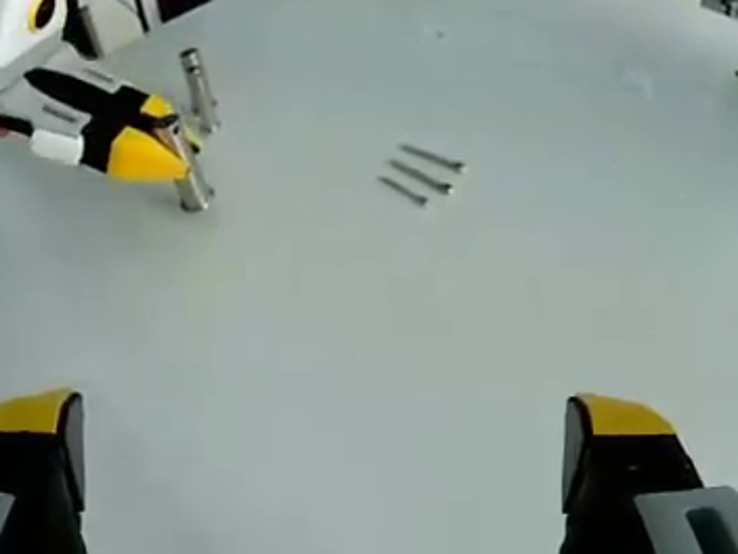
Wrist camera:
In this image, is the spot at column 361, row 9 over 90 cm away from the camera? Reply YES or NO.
NO
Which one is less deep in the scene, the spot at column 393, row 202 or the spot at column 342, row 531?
The spot at column 342, row 531
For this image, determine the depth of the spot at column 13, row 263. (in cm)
Roughly 26.7 cm
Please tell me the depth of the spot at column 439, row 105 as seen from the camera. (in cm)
Roughly 36.9 cm
